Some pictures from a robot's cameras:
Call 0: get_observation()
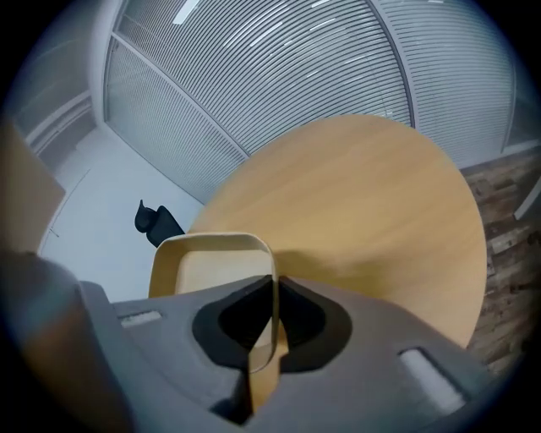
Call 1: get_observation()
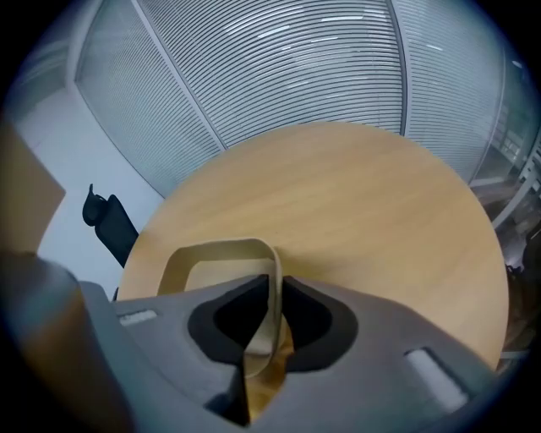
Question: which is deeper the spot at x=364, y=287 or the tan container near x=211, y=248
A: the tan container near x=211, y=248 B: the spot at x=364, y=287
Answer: A

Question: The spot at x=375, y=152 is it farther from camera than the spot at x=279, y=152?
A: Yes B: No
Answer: B

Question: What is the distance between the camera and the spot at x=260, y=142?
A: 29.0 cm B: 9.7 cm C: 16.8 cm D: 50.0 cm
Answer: D

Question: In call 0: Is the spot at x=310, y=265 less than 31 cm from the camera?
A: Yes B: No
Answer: A

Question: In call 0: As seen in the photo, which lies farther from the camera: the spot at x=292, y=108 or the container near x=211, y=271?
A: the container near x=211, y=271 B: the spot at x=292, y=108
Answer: B

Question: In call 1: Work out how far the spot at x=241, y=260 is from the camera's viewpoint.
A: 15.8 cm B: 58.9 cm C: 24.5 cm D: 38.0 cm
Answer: A

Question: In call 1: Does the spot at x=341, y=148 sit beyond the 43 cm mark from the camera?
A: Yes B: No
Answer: B

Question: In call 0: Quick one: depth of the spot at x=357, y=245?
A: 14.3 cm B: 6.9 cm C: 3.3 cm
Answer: A

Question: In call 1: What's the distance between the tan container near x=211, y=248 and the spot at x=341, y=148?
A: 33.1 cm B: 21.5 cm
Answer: A

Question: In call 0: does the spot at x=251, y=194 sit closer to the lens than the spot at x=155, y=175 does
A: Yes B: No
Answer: A

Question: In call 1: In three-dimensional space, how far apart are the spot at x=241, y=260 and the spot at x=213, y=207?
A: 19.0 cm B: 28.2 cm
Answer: A

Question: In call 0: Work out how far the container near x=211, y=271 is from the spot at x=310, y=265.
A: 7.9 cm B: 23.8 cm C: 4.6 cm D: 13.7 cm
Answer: D

